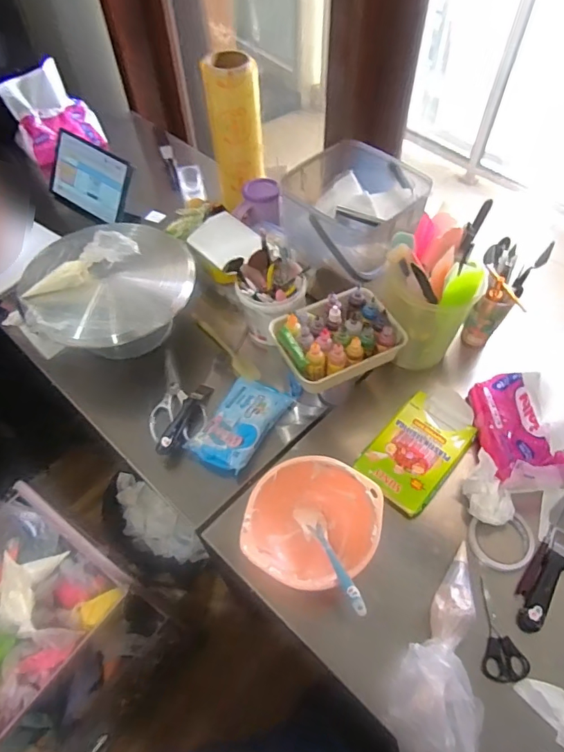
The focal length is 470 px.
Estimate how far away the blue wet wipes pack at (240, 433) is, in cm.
82.0
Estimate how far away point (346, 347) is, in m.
0.757
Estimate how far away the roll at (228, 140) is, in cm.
102.4
